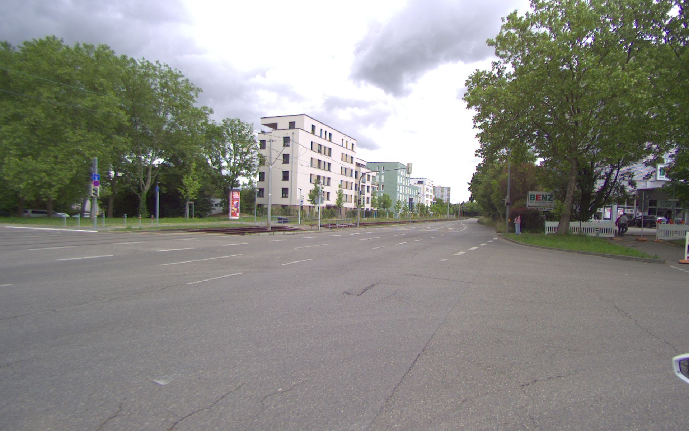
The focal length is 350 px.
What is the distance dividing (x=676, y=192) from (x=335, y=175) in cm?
5447

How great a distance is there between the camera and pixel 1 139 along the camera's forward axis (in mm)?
29032

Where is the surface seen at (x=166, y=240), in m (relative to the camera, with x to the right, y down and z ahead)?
(-7.83, 0.94, 15.31)

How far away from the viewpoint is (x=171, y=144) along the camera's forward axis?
1959 inches

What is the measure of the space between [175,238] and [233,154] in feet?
133

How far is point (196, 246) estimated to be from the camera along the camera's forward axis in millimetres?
12996

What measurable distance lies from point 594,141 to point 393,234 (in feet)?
41.3

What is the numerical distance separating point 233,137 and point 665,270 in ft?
175

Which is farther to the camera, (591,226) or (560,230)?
(591,226)

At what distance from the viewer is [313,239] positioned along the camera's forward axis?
58.0 feet

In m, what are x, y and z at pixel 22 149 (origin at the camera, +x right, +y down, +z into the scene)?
(-27.74, -5.61, 30.18)

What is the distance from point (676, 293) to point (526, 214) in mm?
24615

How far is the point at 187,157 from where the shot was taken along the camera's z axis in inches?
1874

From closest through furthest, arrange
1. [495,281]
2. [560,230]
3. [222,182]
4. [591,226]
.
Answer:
[495,281] → [560,230] → [591,226] → [222,182]

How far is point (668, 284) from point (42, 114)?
132 ft

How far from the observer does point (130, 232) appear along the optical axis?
18934 millimetres

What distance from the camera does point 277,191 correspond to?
6267cm

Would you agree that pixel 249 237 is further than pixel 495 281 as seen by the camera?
Yes

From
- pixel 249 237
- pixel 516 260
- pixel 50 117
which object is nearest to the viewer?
pixel 516 260

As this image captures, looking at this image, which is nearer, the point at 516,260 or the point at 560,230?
the point at 516,260

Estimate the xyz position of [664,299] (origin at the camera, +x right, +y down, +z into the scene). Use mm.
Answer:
(5853, 1437, 6515)

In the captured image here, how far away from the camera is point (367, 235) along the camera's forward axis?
69.2 ft

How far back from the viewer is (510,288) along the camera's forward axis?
23.0 feet
